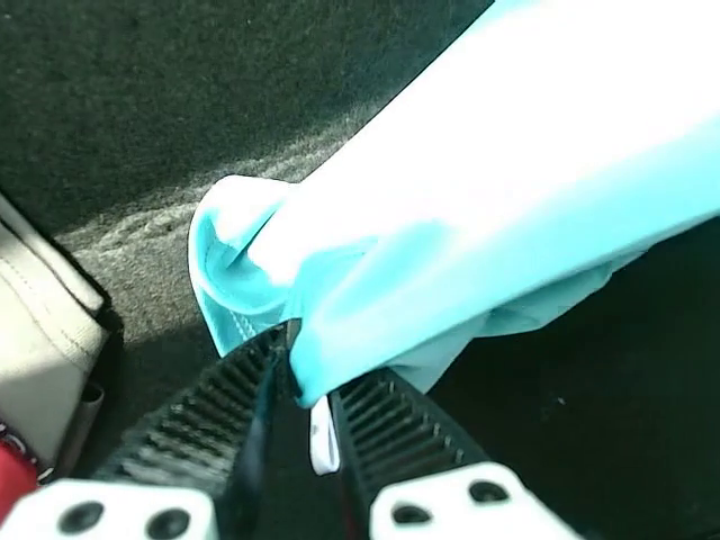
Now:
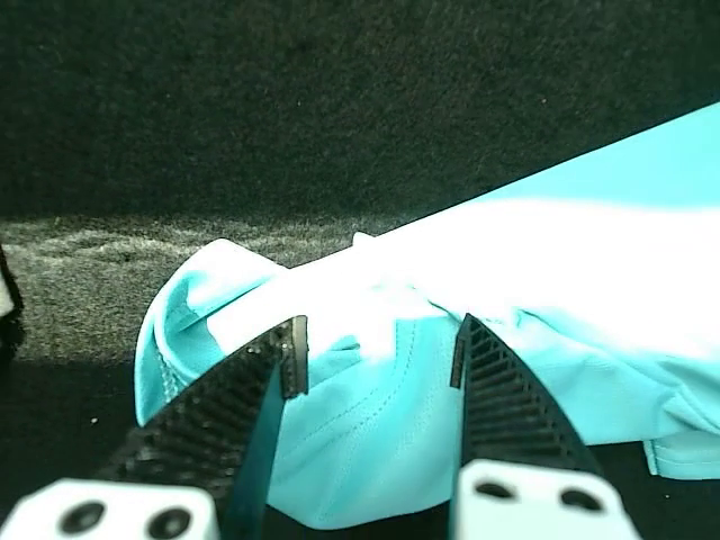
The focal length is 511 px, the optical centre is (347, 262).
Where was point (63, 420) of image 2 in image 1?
[181, 377]
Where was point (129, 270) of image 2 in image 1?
[176, 238]
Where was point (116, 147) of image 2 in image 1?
[116, 135]
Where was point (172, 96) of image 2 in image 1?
[139, 67]
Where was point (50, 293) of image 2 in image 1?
[125, 279]
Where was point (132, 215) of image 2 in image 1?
[155, 189]
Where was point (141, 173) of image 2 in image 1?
[145, 149]
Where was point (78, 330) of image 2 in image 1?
[159, 302]
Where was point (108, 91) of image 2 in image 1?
[87, 87]
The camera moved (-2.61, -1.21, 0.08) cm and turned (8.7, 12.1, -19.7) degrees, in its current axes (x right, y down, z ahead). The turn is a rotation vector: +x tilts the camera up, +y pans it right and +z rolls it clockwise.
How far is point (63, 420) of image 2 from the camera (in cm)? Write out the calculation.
In image 1: (181, 377)
Lens distortion: small
With the camera's turn undone = (181, 377) rotated by (-8.7, -12.1, 19.7) degrees = (-7, 384)
Parallax in x = -7 - 63 = -70 px
Pixels from centre = -7 - 347 = -354 px
Depth = (focal length * move right - pixels from centre * move ahead) / parallax = (511 * (-2.61) - (-354) * 0.08) / (-70) = (-1333.71 - (-28.32)) / (-70) = -1305.39 / (-70) = 18.6 cm
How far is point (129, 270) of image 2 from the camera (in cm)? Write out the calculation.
In image 1: (176, 238)
Lens distortion: small
With the camera's turn undone = (176, 238) rotated by (-8.7, -12.1, 19.7) degrees = (55, 235)
Parallax in x = 55 - 129 = -74 px
Pixels from centre = 55 - 347 = -292 px
Depth = (focal length * move right - pixels from centre * move ahead) / parallax = (511 * (-2.61) - (-292) * 0.08) / (-74) = (-1333.71 - (-23.36)) / (-74) = -1310.35 / (-74) = 17.7 cm
